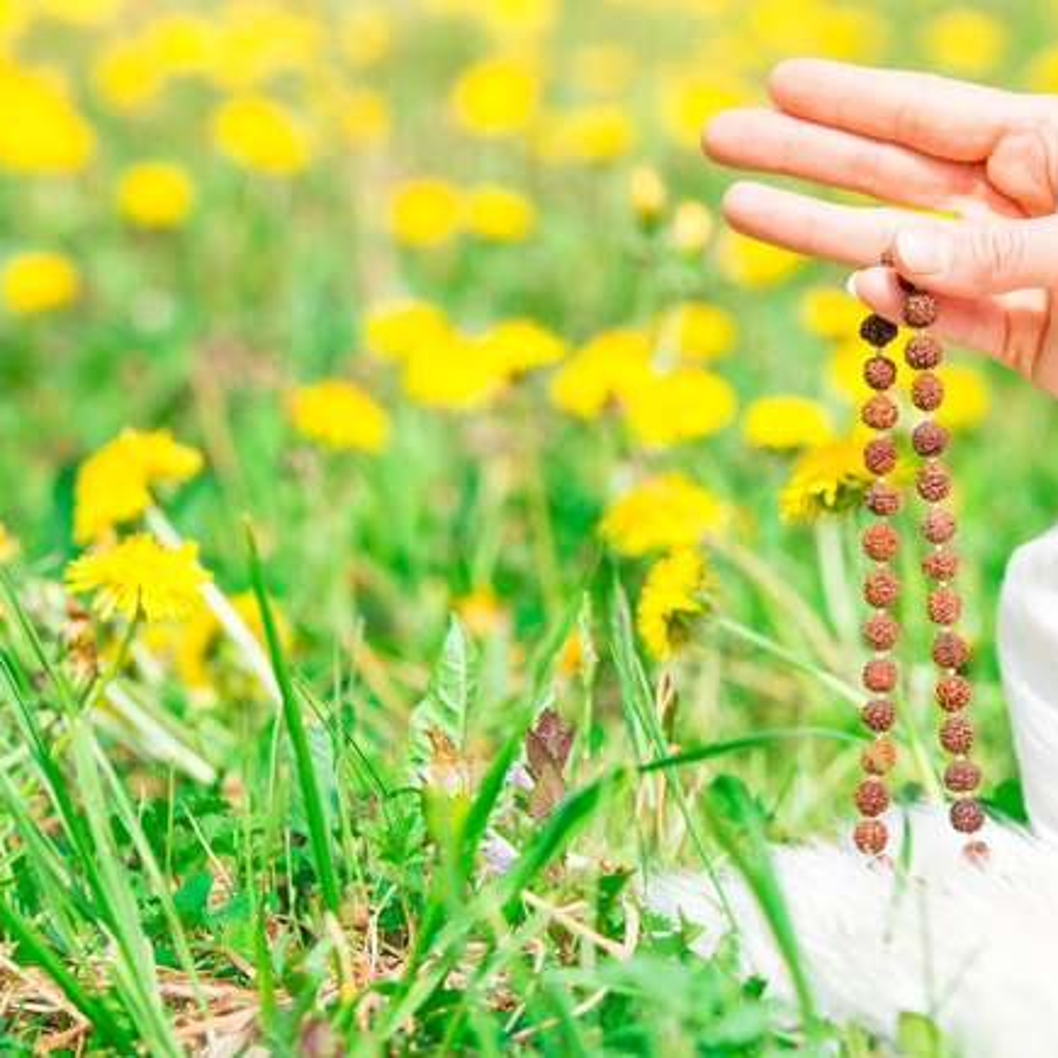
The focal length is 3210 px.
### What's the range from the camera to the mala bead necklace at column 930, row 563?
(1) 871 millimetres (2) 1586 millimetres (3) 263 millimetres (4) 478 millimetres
(1) 871 millimetres

